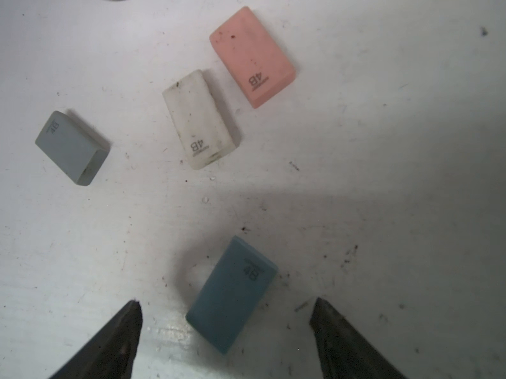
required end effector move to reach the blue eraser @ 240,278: Right 0.6 centimetres; up 0.9 centimetres; forward 0.9 centimetres
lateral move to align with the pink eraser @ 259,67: Right 1.6 centimetres
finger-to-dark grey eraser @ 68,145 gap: 12.6 centimetres
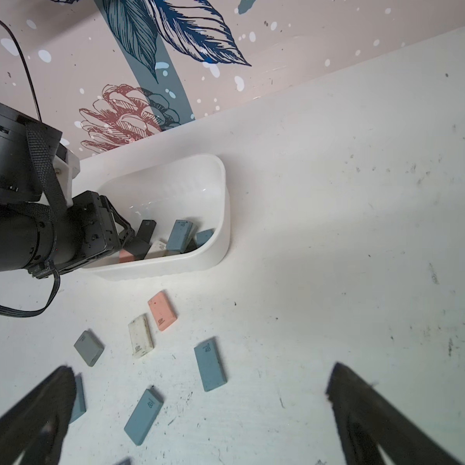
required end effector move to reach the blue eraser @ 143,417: Left 6.5 centimetres; down 21.8 centimetres; forward 11.0 centimetres
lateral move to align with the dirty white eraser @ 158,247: Left 6.7 centimetres
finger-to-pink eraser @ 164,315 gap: 26.0 centimetres
